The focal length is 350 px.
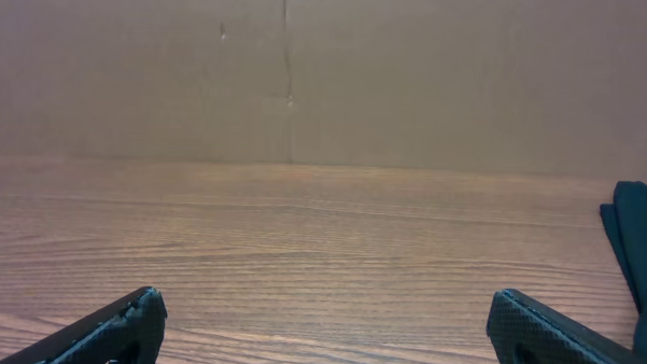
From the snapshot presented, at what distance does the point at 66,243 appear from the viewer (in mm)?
427

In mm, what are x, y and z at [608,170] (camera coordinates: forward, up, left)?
(595, 20, -495)

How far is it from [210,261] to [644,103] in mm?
685

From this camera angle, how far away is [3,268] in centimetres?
38.6

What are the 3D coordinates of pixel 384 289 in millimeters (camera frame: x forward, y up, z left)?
(358, -110, -63)

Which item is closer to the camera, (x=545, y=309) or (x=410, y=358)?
(x=545, y=309)

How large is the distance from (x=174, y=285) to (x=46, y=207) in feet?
0.96

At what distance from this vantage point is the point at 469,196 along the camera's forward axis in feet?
1.75

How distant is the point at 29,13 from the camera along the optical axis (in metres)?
0.55

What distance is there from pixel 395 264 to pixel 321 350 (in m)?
0.14

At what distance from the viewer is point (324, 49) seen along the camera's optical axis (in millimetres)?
545

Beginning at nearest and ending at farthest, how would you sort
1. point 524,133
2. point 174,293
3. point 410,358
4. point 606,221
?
point 410,358
point 174,293
point 606,221
point 524,133

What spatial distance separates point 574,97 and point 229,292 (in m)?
0.58

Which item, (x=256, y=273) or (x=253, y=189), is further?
(x=253, y=189)

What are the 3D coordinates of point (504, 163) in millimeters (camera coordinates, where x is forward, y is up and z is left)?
(606, 33, -317)

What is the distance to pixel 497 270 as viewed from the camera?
38.2cm

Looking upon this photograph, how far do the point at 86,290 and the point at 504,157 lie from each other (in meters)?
0.63

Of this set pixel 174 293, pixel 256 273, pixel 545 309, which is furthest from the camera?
pixel 256 273

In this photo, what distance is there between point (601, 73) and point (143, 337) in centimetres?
67.8

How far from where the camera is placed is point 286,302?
1.127 ft

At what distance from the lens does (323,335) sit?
1.010ft

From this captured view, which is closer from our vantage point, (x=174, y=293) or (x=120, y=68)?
(x=174, y=293)

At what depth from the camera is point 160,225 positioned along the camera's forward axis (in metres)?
0.46
